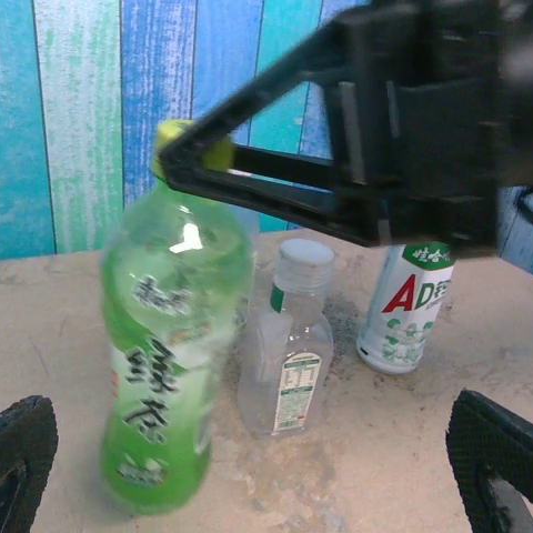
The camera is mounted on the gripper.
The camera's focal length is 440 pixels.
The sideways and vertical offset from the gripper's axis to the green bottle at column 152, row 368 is 4.3 cm left and 5.3 cm down.
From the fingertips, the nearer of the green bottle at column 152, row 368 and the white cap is the green bottle.
